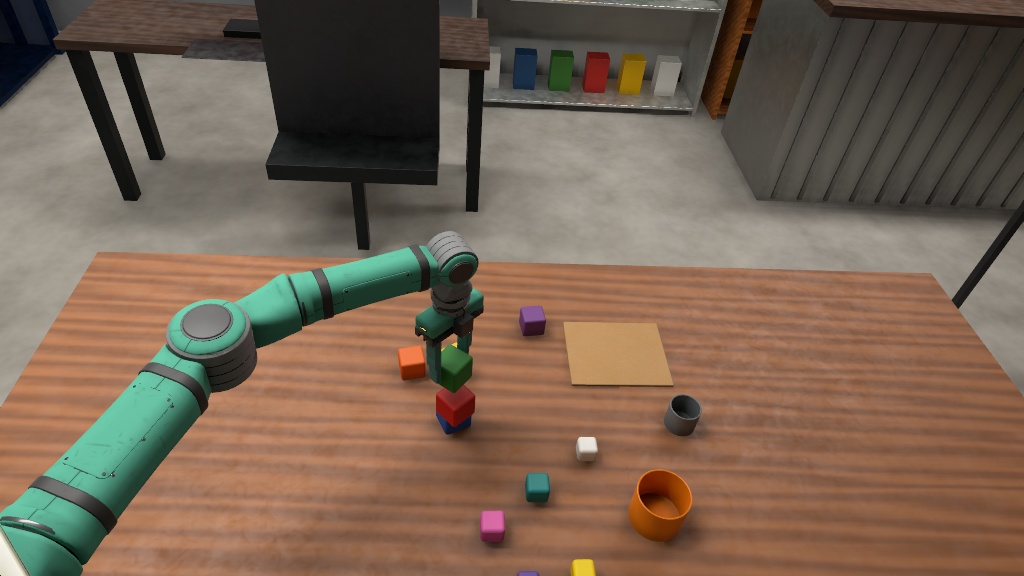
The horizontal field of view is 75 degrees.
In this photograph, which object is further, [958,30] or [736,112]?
[736,112]

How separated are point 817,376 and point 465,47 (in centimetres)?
196.0

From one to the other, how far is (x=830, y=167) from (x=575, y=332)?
2.409 metres

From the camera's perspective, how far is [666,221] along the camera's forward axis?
3.352 m

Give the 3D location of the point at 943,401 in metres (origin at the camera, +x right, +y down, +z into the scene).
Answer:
(1.019, 0.268, 1.588)

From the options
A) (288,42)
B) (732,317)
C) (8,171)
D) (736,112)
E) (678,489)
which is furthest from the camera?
(736,112)

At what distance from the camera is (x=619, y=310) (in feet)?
5.689

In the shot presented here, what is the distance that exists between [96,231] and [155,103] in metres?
1.169

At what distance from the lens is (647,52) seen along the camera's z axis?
4.241 metres

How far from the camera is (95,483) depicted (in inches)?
29.41

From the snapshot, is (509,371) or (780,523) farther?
(509,371)

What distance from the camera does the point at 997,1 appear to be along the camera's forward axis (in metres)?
2.944

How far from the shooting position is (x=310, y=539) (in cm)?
123.2

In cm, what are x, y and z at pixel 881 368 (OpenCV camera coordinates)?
(90.8, 19.8, 165.2)

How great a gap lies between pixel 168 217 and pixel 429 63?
1472 mm

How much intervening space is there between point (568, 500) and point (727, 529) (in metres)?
0.312

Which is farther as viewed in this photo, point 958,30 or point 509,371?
point 958,30

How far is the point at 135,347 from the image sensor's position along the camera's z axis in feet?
5.016

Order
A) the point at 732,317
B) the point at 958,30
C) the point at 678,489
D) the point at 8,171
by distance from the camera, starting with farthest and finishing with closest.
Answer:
1. the point at 8,171
2. the point at 958,30
3. the point at 732,317
4. the point at 678,489

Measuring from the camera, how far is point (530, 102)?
405.2 centimetres

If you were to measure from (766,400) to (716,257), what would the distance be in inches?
67.40

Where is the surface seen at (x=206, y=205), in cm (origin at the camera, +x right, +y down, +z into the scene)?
(-144.3, -39.0, 317.6)

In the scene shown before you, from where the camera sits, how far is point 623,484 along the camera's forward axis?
136.3 centimetres
